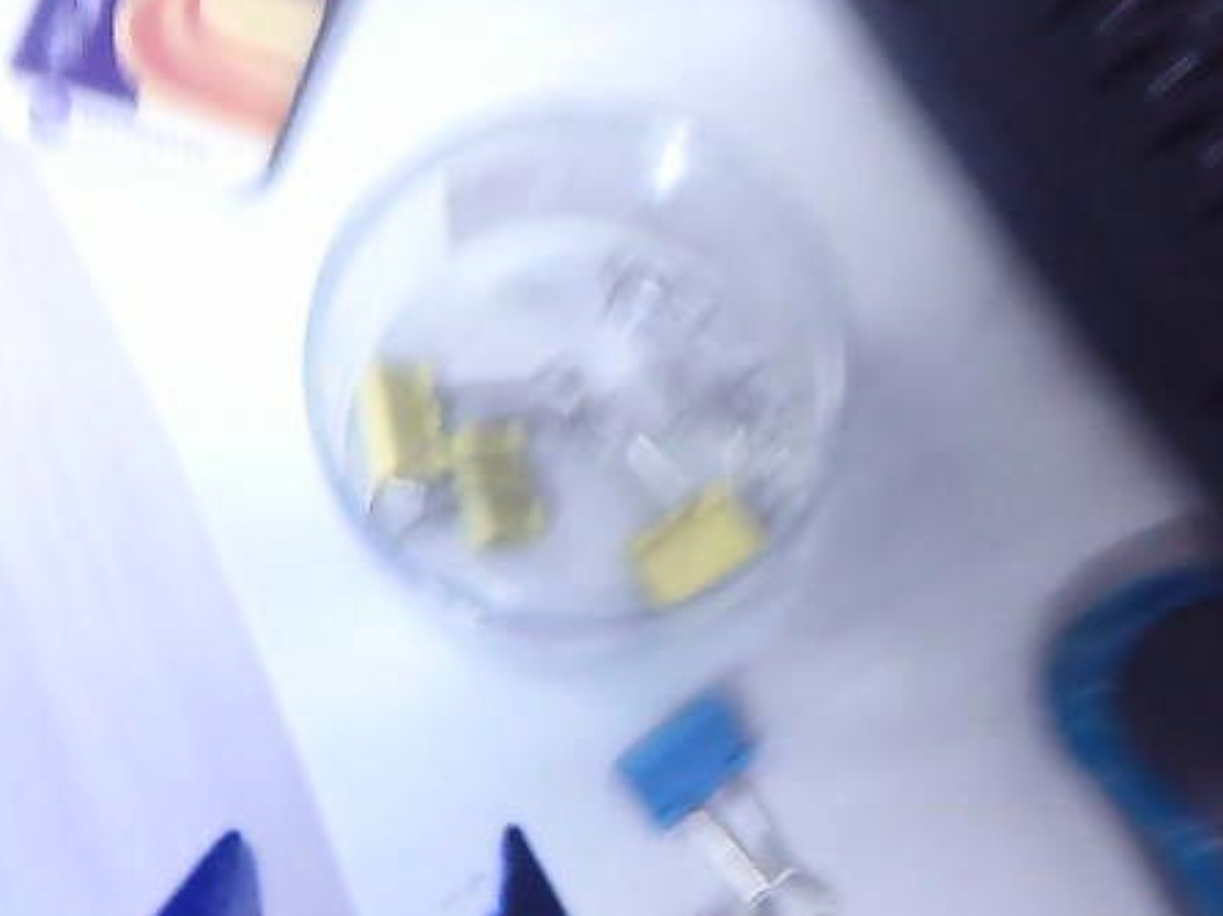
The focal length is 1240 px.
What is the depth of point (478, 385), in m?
0.28
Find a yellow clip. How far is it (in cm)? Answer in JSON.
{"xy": [708, 536], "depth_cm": 27.5}
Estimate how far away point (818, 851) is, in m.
0.26
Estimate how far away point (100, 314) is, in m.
0.35
